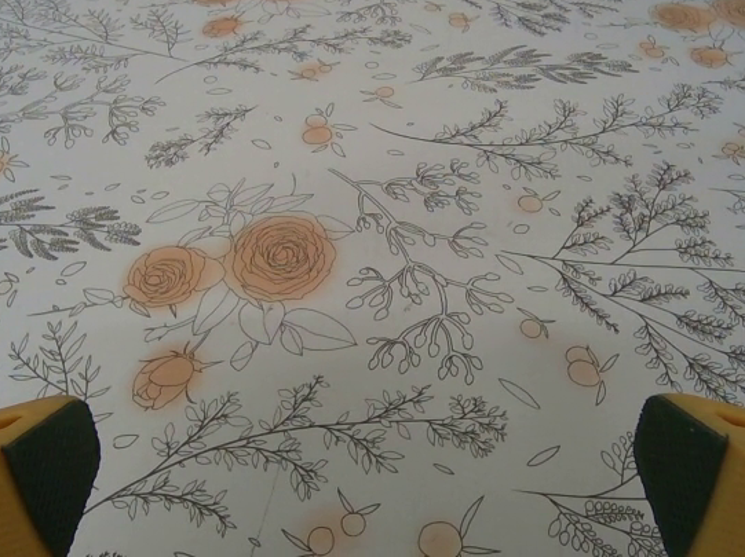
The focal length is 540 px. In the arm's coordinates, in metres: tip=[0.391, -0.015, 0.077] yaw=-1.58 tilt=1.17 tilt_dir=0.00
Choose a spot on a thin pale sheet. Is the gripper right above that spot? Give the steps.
Thin pale sheet: pixel (366, 219)
Going straight down, the gripper lands at: (374, 516)
Offset right in the picture ≈ -0.001 m
Offset up in the picture ≈ 0.103 m
Picture right, in the arm's axes = (cos(yaw), sin(yaw)) = (cos(-1.58), sin(-1.58)) = (-0.009, -1.000)
Picture up, in the arm's axes = (-sin(yaw), cos(yaw)) = (1.000, -0.009)
Move = offset right * picture right + offset up * picture up = -0.001 * (-0.009, -1.000) + 0.103 * (1.000, -0.009) = (0.103, 0.000) m
New position = tip + move = (0.391, -0.015) + (0.103, 0.000) = (0.494, -0.015) m
Distance to move = sqrt(0.103^2 + 0.000^2) = 0.103 m
Lined up (within 0.02 m)? 0.103 >= 0.02, so no
